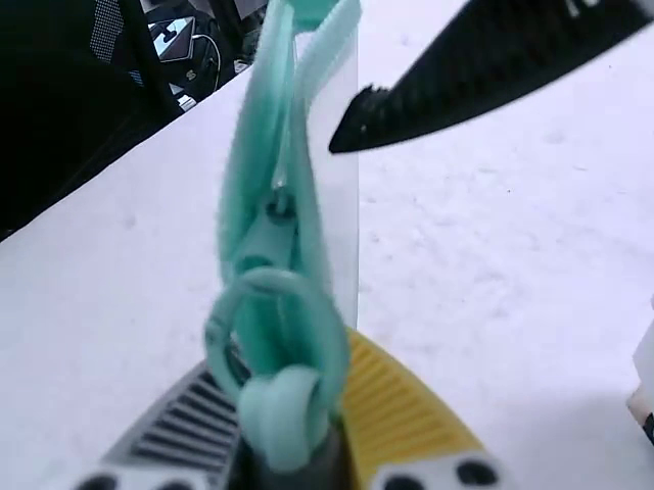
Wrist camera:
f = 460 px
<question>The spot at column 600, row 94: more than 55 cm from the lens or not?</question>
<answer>no</answer>
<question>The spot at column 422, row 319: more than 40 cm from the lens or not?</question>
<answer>no</answer>
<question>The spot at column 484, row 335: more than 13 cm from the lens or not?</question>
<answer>yes</answer>
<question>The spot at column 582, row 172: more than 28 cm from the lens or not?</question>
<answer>yes</answer>
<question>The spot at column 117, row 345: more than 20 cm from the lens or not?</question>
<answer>yes</answer>
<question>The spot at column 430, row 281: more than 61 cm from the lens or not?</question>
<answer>no</answer>
